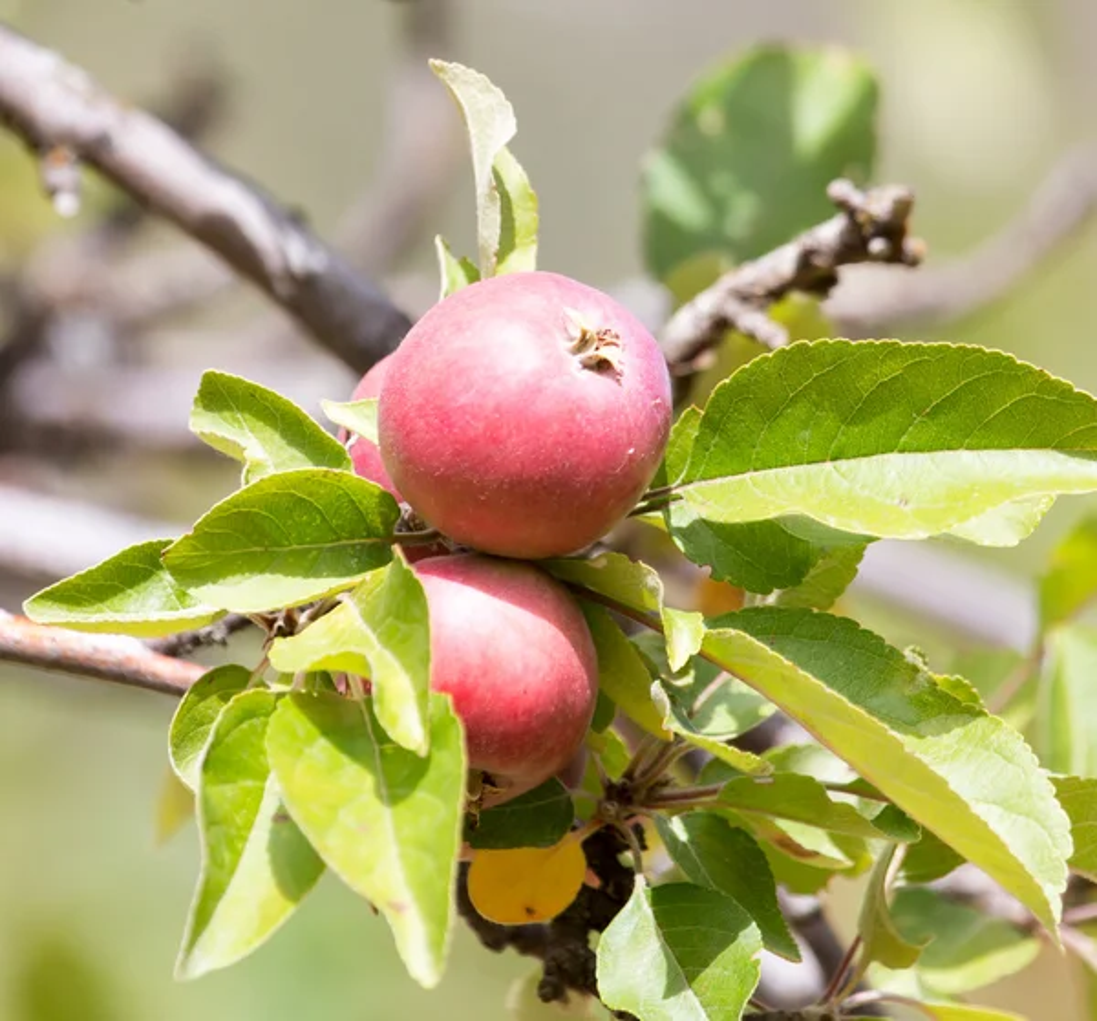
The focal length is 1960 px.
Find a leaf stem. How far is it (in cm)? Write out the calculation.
Pixel: (684, 796)
Edge pixels: (644, 802), (723, 789)
Span in the image = sqrt((723 - 644)**2 + (802 - 789)**2) = 80 px
True span ~ 1.7 cm
Depth = focal length * true span / span in the image = 1960 * 1.7 / 80 = 41.6 cm
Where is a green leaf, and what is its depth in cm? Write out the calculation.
Pixel: (909, 743)
Edge pixels: (741, 612), (1063, 864)
Span in the image = sqrt((1063 - 741)**2 + (864 - 612)**2) = 409 px
True span ~ 7.6 cm
Depth = focal length * true span / span in the image = 1960 * 7.6 / 409 = 36.4 cm
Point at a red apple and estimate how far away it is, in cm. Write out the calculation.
Pixel: (525, 416)
Edge pixels: (390, 474), (660, 354)
Span in the image = sqrt((660 - 390)**2 + (474 - 354)**2) = 295 px
True span ~ 5.6 cm
Depth = focal length * true span / span in the image = 1960 * 5.6 / 295 = 37.2 cm
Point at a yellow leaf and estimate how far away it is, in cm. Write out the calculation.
Pixel: (527, 882)
Edge pixels: (468, 895), (585, 868)
Span in the image = sqrt((585 - 468)**2 + (895 - 868)**2) = 120 px
True span ~ 2.5 cm
Depth = focal length * true span / span in the image = 1960 * 2.5 / 120 = 40.8 cm
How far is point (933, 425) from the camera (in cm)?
37.7
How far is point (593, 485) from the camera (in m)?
0.37
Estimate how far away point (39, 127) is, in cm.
60.4
